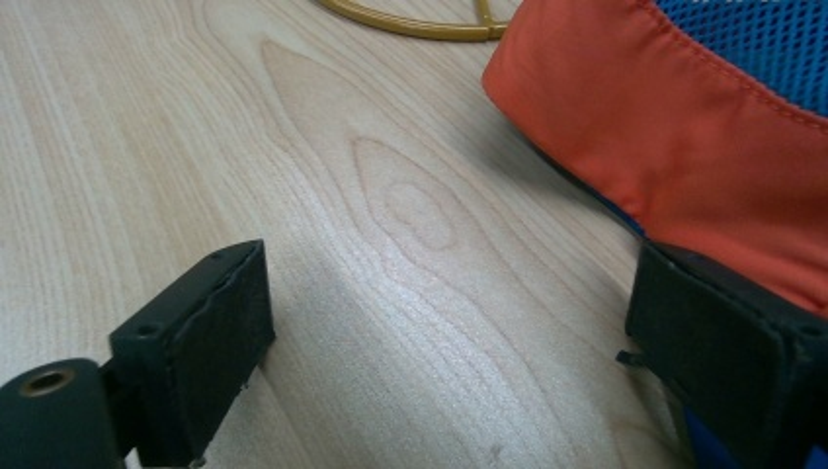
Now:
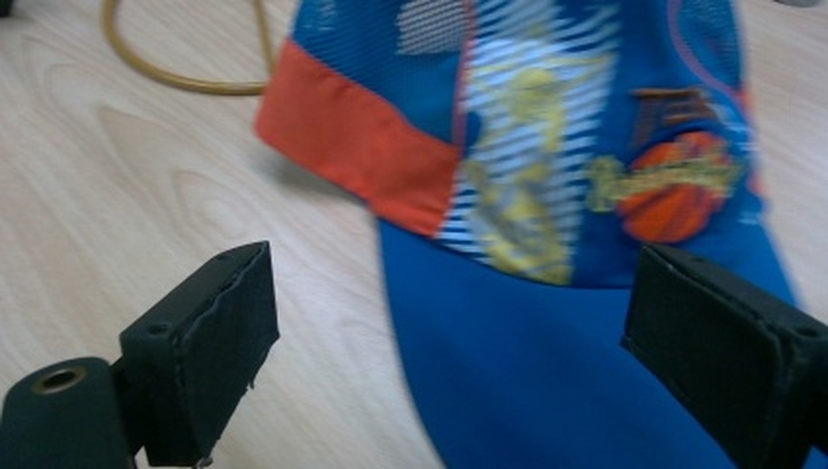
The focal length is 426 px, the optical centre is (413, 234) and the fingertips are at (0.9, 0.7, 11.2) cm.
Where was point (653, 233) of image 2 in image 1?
out of view
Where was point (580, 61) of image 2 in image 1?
out of view
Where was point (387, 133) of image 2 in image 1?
[718, 118]
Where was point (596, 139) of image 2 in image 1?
out of view
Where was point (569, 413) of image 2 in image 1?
out of view
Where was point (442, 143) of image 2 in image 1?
out of view
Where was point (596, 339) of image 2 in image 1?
out of view
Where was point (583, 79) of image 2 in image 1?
out of view
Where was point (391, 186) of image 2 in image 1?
[699, 205]
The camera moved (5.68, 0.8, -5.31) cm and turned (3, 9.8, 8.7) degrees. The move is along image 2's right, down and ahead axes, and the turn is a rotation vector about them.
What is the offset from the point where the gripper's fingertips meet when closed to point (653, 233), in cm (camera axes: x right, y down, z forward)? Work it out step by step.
Same point in image 1: out of view, so can't triangulate
Depth by eye ≈ 11.7 cm
Right of the camera = (x - centre x) · depth / focal length = (653 - 413) · 11.7 / 426 = 6.6 cm
Down from the camera = (y - centre y) · depth / focal length = (233 - 234) · 11.7 / 426 = 0.0 cm
Offset = (right, down, depth) - fingertips = (6.6, 0.0, 11.7) - (0.9, 0.7, 11.2) = (5.7, -0.7, 0.5) cm
Is that point where the fingertips would close? no
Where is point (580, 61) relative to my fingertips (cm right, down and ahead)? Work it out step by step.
Same point in image 1: out of view, so can't triangulate
Depth by eye ≈ 11.3 cm
Right of the camera = (x - centre x) · depth / focal length = (580 - 413) · 11.3 / 426 = 4.4 cm
Down from the camera = (y - centre y) · depth / focal length = (61 - 234) · 11.3 / 426 = -4.6 cm
Offset = (right, down, depth) - fingertips = (4.4, -4.6, 11.3) - (0.9, 0.7, 11.2) = (3.5, -5.3, 0.1) cm
Is that point where the fingertips would close? no
